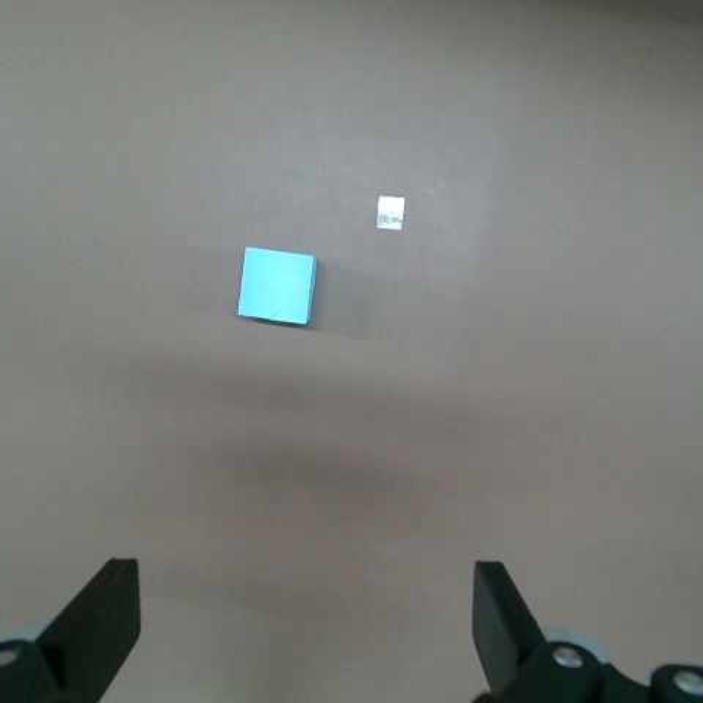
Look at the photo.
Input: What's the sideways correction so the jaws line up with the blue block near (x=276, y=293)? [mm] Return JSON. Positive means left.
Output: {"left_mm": 52}
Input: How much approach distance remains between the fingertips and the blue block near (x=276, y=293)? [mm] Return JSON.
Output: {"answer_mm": 361}
